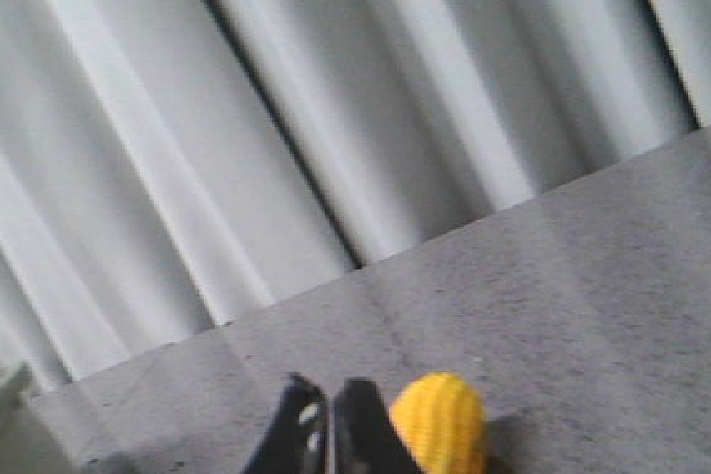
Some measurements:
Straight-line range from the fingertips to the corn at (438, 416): 23 cm.
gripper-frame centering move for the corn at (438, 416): Right 5 cm / down 12 cm.
